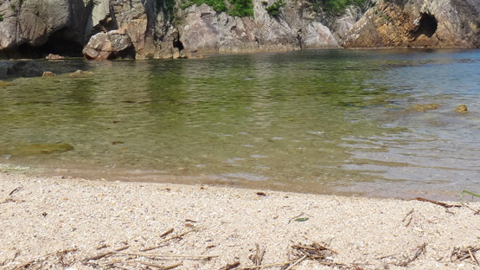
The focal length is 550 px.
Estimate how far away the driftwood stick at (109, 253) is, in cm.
367.8
